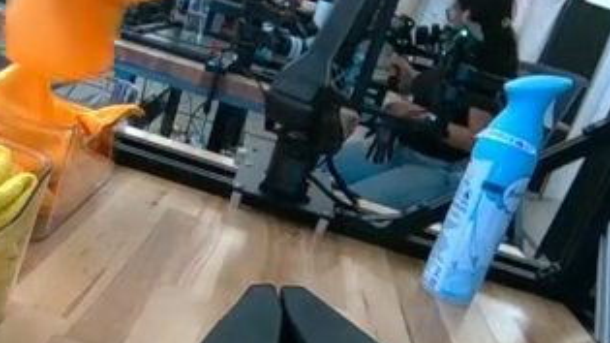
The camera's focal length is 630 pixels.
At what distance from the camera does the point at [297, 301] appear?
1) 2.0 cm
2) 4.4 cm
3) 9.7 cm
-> 3)
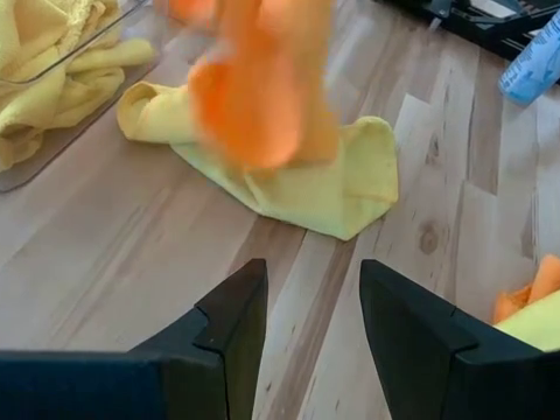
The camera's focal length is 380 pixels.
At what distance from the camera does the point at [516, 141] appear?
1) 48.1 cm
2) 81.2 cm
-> 1)
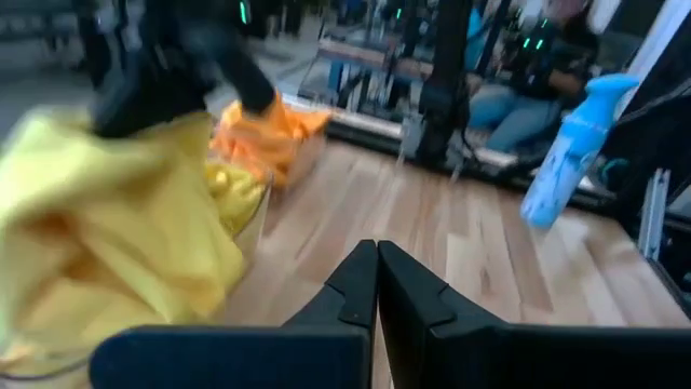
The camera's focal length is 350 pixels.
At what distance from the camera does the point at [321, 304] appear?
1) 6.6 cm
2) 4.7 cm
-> 1)
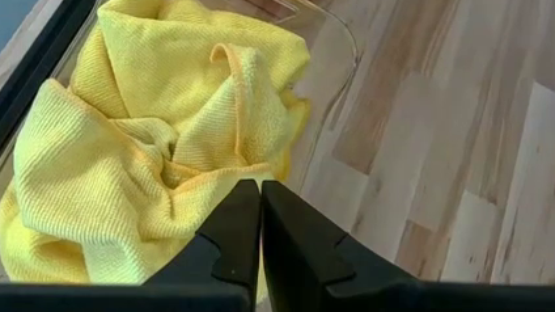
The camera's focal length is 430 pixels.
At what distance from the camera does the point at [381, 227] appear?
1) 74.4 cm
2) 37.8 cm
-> 2)
